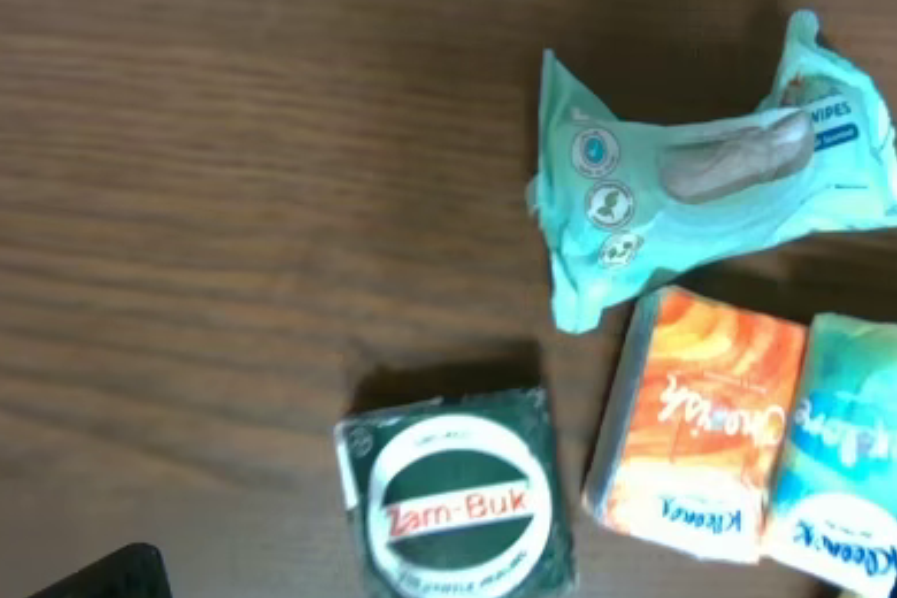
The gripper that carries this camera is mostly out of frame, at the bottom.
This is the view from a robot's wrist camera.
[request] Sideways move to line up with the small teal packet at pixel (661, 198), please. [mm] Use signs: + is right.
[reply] 39
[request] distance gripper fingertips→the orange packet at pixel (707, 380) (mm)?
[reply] 135
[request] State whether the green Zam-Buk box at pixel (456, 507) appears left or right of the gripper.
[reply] left
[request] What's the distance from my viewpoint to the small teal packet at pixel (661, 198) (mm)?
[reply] 209
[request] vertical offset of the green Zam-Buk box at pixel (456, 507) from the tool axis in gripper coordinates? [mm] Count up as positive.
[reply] -69
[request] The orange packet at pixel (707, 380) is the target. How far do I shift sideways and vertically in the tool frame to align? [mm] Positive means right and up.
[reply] (53, -38)
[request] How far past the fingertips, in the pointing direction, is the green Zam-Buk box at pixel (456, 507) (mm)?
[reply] 100
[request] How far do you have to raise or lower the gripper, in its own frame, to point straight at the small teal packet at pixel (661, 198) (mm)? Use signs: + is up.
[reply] 12
